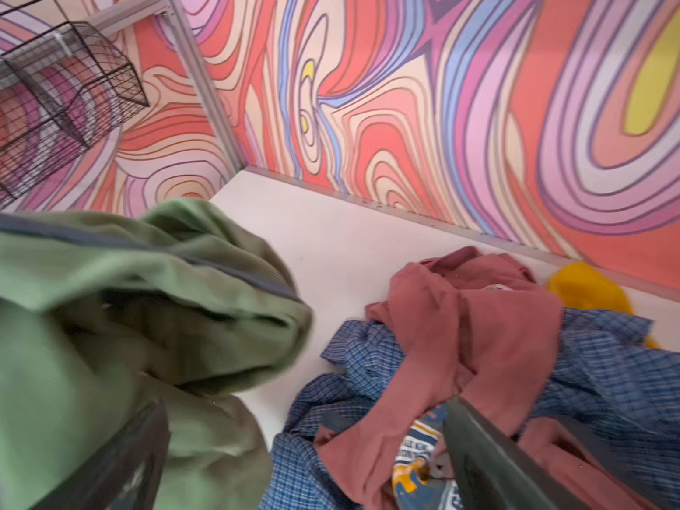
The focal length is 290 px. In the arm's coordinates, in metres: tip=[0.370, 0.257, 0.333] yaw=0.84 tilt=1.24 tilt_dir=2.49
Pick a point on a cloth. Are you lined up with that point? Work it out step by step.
Cloth: pixel (477, 337)
Spot straight below the gripper: (361, 498)
Error right in the image ≈ 0.134 m
Error up in the image ≈ 0.108 m
Image right, in the arm's axes = (cos(yaw), sin(yaw)) = (cos(0.84), sin(0.84)) = (0.667, 0.745)
Image up, in the arm's axes = (-sin(yaw), cos(yaw)) = (-0.745, 0.667)
Move = error right × image right + error up × image up = 0.134 × (0.667, 0.745) + 0.108 × (-0.745, 0.667) = (0.009, 0.172) m
Target = tip + move = (0.370, 0.257) + (0.009, 0.172) = (0.379, 0.429) m
Length of the move = √(0.009² + 0.172²) = 0.172 m
Lined up (within 0.02 m)? 0.172 ≥ 0.02, so no
